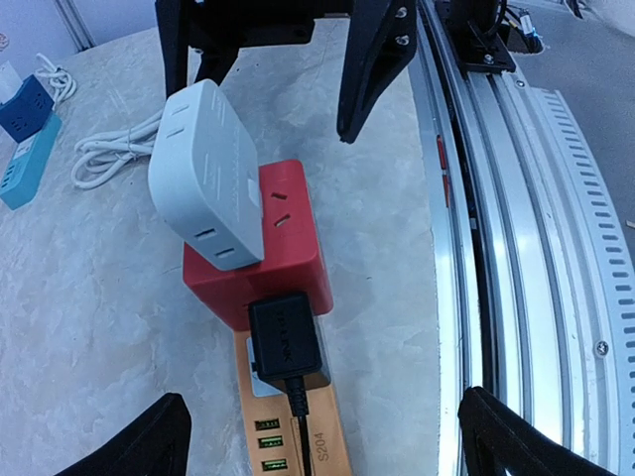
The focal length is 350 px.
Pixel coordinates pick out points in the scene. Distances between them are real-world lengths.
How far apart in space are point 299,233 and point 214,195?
0.05 metres

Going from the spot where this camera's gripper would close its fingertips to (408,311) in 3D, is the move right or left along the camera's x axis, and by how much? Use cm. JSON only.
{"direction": "right", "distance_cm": 5.5}

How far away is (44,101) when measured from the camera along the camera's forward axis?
1.152 ft

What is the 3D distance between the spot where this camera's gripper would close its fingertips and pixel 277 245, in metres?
0.07

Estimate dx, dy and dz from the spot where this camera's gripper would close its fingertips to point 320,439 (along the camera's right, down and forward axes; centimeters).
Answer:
(0.0, 4.8, 5.9)

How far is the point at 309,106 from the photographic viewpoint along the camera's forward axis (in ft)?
1.07

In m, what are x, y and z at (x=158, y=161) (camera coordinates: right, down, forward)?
(-0.048, -0.023, 0.096)

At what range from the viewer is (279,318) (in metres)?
0.14

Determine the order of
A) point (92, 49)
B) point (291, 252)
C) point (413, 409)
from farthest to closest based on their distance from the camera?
point (92, 49)
point (413, 409)
point (291, 252)

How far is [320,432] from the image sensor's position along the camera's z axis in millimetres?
155

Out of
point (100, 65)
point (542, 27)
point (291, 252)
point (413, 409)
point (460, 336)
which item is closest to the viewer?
point (291, 252)

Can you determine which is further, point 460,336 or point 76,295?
point 76,295

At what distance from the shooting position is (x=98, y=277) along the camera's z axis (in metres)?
0.25

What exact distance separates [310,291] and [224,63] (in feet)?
0.43

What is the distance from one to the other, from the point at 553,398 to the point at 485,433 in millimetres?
145

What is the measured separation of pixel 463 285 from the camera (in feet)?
0.75

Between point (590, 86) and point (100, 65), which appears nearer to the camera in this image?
point (590, 86)

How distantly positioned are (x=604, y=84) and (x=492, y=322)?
0.36 m

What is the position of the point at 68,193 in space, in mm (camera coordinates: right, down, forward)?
(-273, -49, 314)

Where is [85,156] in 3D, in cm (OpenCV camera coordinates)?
(-23.7, -8.4, 29.7)

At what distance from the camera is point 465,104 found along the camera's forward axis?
306 millimetres

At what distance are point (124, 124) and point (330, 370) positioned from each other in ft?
1.18

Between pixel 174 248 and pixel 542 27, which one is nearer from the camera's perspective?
pixel 174 248

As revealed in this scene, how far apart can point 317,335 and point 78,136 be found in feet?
1.40

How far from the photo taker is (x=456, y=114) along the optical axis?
12.20 inches

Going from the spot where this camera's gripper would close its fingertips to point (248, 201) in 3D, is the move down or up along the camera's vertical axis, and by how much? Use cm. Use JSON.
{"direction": "up", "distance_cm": 6.5}

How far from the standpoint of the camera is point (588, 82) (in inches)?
12.25
